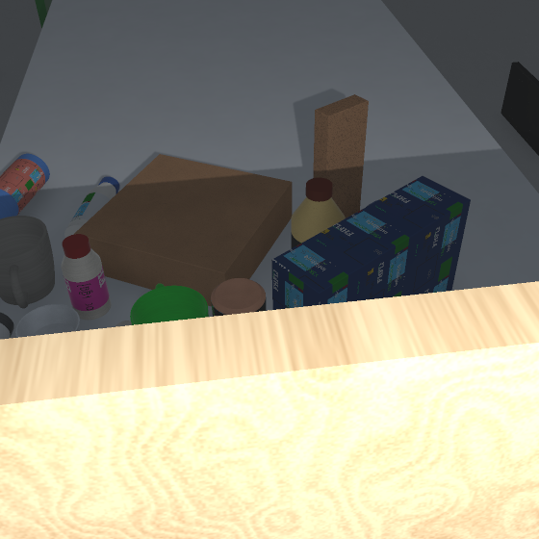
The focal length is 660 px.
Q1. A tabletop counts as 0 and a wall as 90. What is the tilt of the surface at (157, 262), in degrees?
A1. 90 deg

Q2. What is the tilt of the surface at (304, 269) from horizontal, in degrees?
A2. 0 deg

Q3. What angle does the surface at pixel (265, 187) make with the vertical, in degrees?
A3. 90 deg

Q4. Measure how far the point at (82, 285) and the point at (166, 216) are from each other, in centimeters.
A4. 15.3 cm

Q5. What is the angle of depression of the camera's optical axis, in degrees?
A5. 40 deg

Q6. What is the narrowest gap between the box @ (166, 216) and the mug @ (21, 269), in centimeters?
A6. 3.0 cm

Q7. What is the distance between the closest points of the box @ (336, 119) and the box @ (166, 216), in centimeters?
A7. 3.6 cm

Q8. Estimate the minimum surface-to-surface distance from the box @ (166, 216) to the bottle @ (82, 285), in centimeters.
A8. 3.2 cm

